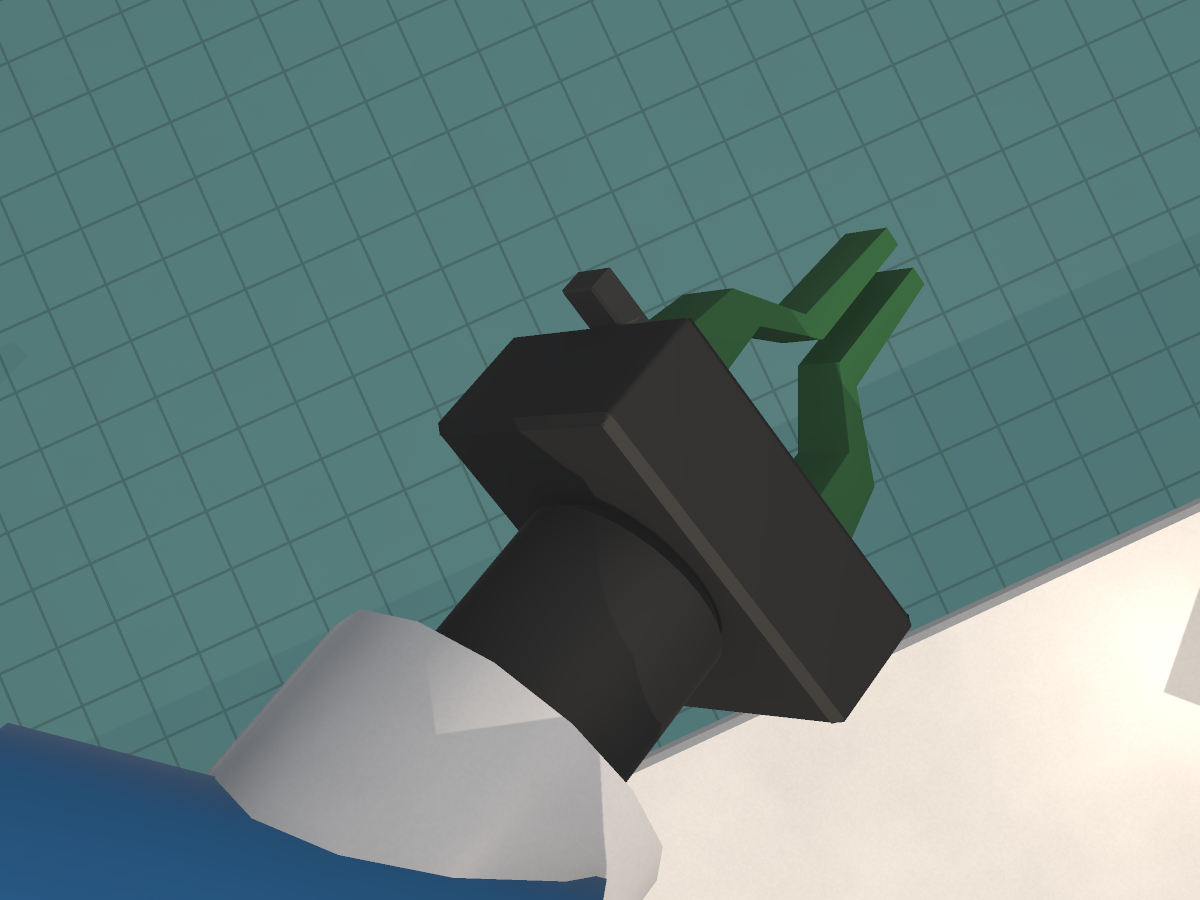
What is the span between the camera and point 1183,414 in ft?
4.154

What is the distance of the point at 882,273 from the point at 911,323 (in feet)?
2.776

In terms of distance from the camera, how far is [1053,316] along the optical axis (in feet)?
4.172

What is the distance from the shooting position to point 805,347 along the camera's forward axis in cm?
127.0

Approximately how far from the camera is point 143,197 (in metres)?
1.278

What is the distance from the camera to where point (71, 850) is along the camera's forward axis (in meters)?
0.317

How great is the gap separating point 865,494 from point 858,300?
41 millimetres

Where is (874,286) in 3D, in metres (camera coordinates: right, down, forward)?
(0.055, -0.032, 0.433)

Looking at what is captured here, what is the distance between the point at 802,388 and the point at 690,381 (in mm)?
62

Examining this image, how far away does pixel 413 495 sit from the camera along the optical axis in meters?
1.262

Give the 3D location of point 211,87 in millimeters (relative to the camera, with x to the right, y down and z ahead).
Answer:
(-229, -214, 1284)

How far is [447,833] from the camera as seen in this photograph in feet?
1.089

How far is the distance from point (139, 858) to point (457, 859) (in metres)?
0.047

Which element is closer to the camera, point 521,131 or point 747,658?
point 747,658

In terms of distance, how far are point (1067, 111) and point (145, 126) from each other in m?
0.543

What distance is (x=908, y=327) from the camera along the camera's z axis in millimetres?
1271

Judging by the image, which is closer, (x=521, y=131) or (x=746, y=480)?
(x=746, y=480)

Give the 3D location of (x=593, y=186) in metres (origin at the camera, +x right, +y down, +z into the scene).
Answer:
(-0.004, -0.155, 1.279)

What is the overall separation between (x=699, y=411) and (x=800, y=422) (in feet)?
0.201

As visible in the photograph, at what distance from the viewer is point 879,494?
4.140ft
